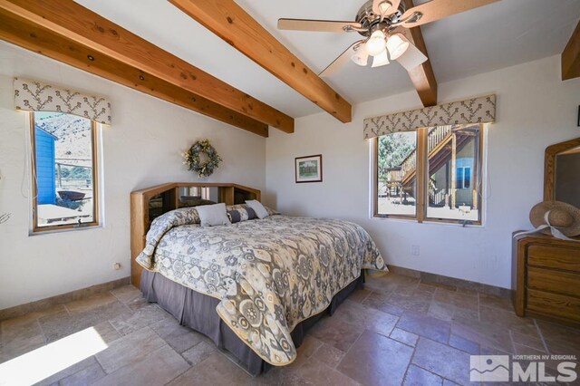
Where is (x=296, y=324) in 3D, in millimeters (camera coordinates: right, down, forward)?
(51, 988, 1620)

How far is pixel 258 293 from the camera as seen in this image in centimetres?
138

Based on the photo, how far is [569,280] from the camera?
1821mm

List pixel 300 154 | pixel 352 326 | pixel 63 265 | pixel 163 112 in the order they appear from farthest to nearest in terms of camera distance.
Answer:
pixel 300 154 > pixel 163 112 > pixel 63 265 > pixel 352 326

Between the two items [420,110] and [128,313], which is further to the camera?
[420,110]

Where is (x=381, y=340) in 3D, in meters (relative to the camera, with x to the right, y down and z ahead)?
(0.73, 1.19, 1.74)

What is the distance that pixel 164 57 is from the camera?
2.13 metres

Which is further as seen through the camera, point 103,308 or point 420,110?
point 420,110

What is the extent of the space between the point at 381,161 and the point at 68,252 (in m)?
4.00

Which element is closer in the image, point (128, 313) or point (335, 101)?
point (128, 313)

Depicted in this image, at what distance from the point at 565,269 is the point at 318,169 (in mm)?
2863

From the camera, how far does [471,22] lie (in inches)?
67.3

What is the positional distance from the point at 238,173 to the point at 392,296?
122 inches

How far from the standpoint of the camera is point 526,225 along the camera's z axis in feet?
7.61

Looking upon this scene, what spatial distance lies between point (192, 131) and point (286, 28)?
2.49 m

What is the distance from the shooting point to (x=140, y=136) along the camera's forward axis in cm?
280

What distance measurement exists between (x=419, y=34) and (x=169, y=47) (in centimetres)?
222

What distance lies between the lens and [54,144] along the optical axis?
2270 mm

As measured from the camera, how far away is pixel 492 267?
246 cm

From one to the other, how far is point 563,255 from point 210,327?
9.82 feet

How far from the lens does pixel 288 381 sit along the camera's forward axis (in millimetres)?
1379

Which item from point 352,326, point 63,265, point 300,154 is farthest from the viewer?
point 300,154

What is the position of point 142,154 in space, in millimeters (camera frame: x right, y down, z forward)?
(-1923, -503, 2824)
